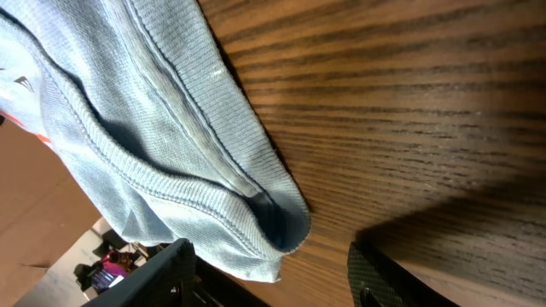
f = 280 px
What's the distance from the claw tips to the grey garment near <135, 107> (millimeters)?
About 65 millimeters straight-line.
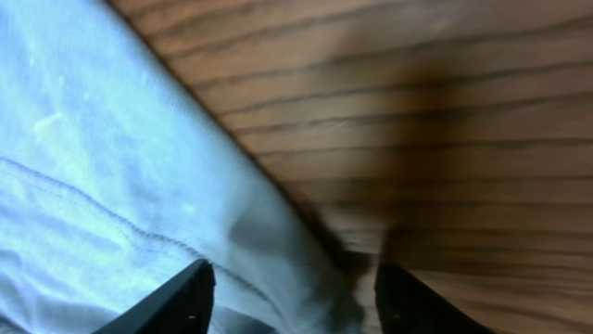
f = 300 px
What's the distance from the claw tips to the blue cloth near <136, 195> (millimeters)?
About 73 millimeters straight-line.
